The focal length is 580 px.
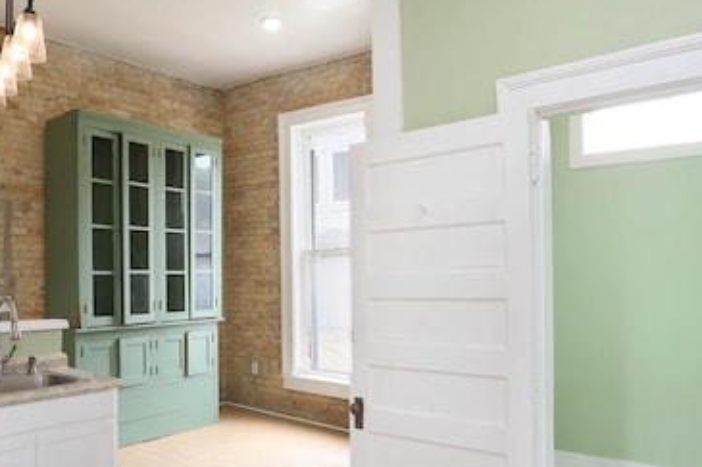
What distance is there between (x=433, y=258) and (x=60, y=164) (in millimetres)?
3424

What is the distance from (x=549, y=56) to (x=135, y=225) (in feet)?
11.8

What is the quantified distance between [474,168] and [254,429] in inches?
146

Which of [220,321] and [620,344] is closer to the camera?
[620,344]

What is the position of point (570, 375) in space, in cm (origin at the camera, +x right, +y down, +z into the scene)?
(150, 99, 402)

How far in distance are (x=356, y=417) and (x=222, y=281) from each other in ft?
11.9

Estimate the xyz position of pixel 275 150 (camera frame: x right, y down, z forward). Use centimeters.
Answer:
(-76, -80, 583)

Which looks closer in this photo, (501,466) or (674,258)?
(501,466)

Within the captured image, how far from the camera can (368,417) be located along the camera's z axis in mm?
2625

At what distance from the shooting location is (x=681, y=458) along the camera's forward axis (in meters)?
3.61

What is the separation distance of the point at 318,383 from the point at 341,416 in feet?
1.22

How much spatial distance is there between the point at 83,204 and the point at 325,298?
2332mm

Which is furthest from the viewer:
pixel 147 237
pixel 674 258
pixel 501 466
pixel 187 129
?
pixel 187 129

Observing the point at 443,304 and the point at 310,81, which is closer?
the point at 443,304

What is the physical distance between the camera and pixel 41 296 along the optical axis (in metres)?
4.55

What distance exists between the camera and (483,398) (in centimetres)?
232

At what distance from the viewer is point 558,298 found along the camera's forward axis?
410 centimetres

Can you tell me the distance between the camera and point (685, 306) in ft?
12.0

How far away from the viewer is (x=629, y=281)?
3864 mm

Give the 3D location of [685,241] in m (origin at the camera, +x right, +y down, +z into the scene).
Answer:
(2.03, 0.06, 3.70)

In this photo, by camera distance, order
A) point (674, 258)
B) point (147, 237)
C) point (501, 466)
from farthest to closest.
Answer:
point (147, 237)
point (674, 258)
point (501, 466)

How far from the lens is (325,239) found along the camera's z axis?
18.3ft

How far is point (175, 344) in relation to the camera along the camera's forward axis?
509cm
